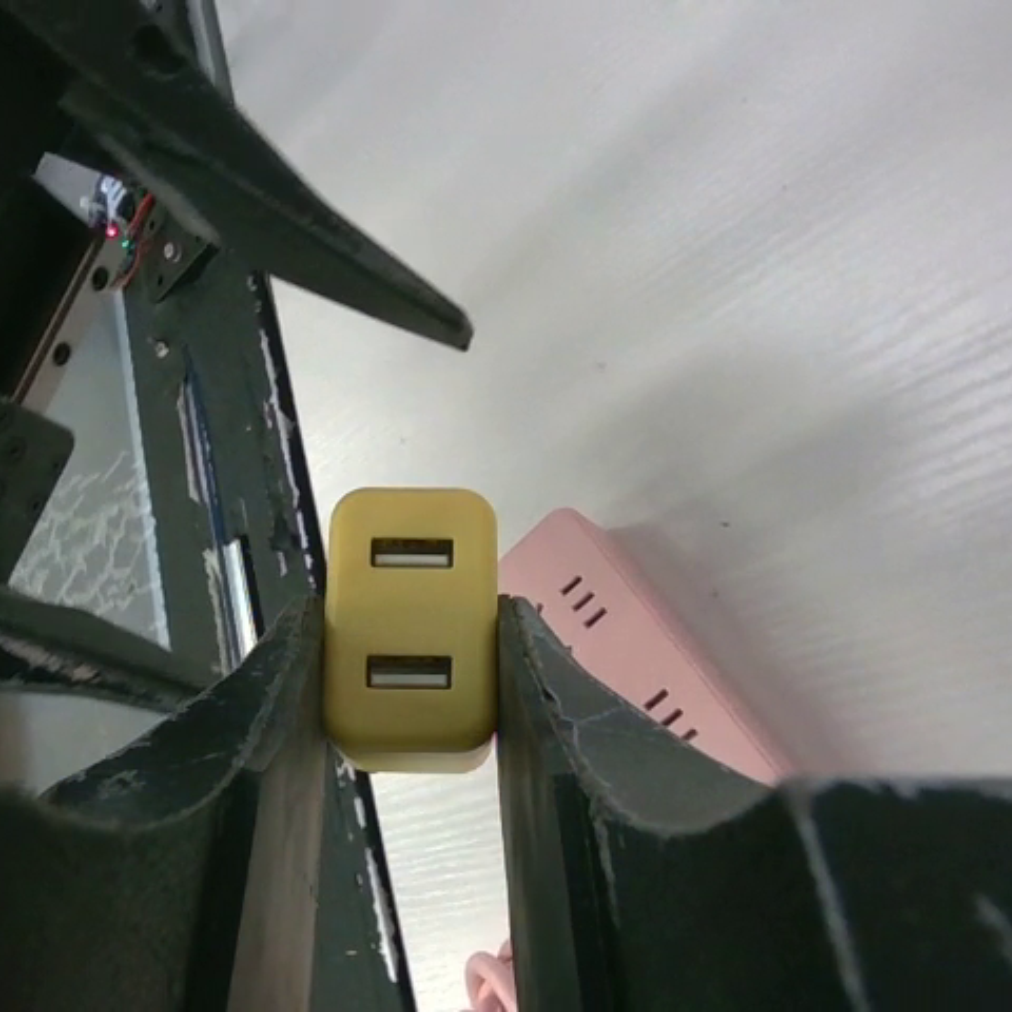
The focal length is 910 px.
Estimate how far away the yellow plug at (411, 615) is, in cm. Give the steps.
Physical span ≈ 4.1 cm
Endpoints: (411, 490), (411, 770)
Span in pixels = 770 - 490 = 280 px
Distance = focal length · physical span / span in pixels = 910 · 4.1 / 280 = 13.3 cm
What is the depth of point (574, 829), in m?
0.06
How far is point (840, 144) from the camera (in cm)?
25.5
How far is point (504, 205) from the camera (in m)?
0.34
